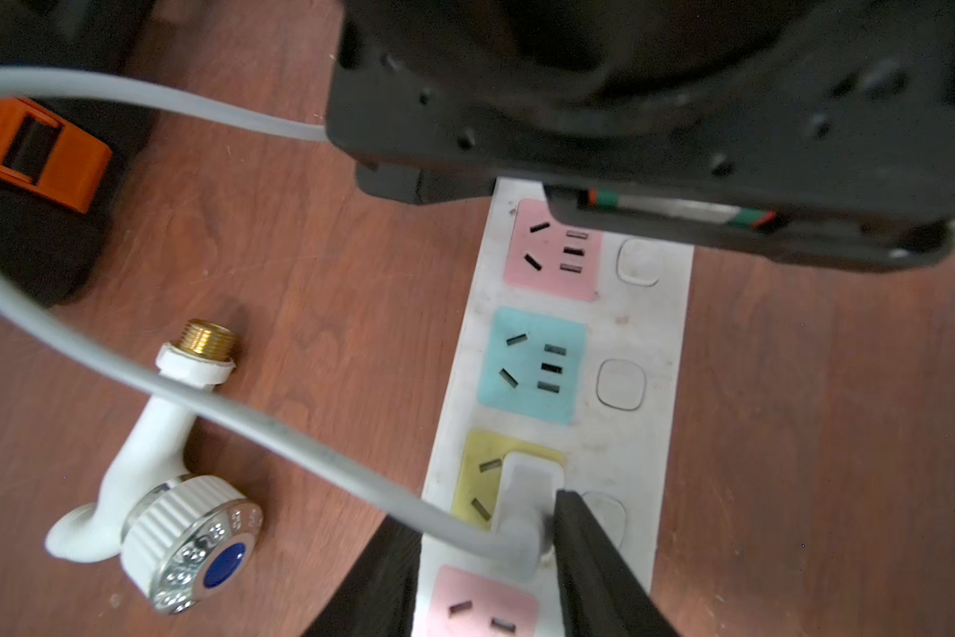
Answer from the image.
Q1. When the white faucet at 158,468 is moved to the white plug at 531,486, does it go right or left in the photo?
A1. right

Q2. Versus the white faucet at 158,468, is the power strip at 633,332 further right or further left in the image?
A2. right

Q3. Going by the picture alone, is the white faucet at 158,468 up or down from the power strip at 633,332? One word.
A3. down

Q4. Relative to the power strip at 633,332, is the white plug at 531,486 up or down in the image?
A4. down

